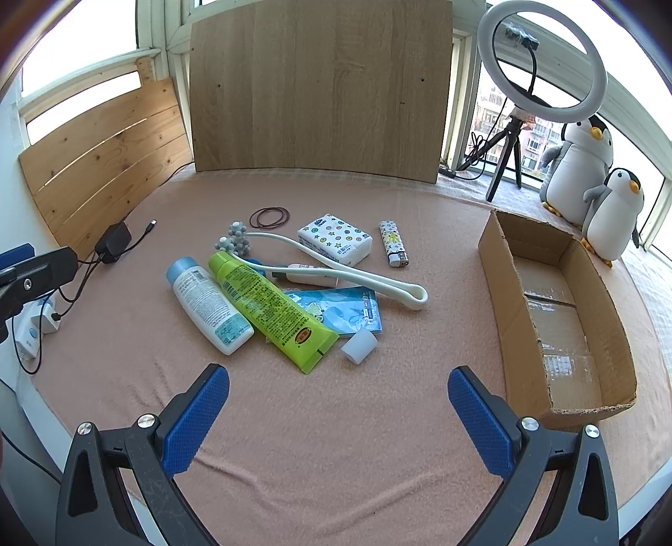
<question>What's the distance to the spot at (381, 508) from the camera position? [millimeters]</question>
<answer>141</answer>
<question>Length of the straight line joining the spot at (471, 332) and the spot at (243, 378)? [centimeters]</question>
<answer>22.6</answer>
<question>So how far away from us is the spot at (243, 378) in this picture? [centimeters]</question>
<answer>21.2</answer>
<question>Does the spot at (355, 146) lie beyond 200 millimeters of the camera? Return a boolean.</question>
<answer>True</answer>
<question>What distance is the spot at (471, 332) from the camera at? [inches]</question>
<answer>9.5</answer>
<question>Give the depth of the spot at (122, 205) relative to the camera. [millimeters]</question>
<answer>397</answer>
